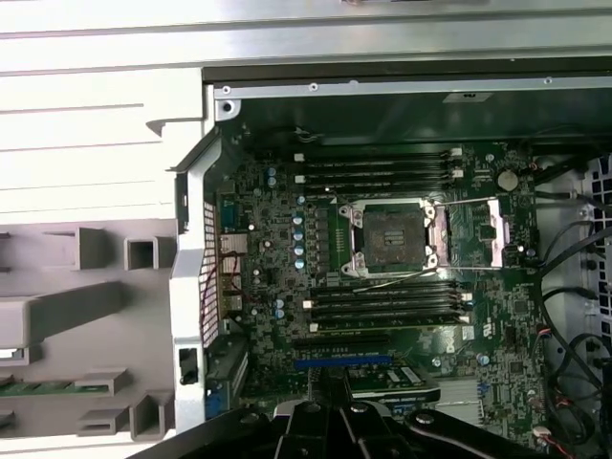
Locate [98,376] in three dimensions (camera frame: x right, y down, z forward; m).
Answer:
(-0.197, 0.135, 0.358)

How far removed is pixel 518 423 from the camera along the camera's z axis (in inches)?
14.23

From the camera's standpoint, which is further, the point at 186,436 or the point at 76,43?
the point at 76,43

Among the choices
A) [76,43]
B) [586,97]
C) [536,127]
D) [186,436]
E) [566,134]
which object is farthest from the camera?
[76,43]

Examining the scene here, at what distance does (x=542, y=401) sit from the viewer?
361 mm

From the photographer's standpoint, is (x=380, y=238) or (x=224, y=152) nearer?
(x=224, y=152)

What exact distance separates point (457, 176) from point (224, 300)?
0.792 feet

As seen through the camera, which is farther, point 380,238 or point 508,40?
point 508,40

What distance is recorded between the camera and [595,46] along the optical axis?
382 mm

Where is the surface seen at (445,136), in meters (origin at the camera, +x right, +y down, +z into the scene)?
(0.129, -0.091, 0.348)

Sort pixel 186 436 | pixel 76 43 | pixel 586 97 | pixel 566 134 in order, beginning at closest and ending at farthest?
1. pixel 186 436
2. pixel 586 97
3. pixel 566 134
4. pixel 76 43

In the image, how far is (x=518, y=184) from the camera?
0.368 meters

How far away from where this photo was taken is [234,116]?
21.5 cm

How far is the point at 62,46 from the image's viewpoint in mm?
379

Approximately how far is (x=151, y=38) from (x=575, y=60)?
1.200 ft

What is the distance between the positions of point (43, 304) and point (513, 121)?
37.1 centimetres

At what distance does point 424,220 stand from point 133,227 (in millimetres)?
282

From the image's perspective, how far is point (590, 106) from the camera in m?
0.263

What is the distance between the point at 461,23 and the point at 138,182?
0.367 metres

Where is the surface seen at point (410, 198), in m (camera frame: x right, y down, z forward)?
(0.101, -0.035, 0.362)

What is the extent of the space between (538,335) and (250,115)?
0.321m

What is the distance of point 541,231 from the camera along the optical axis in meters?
0.379

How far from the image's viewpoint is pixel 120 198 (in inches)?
14.87
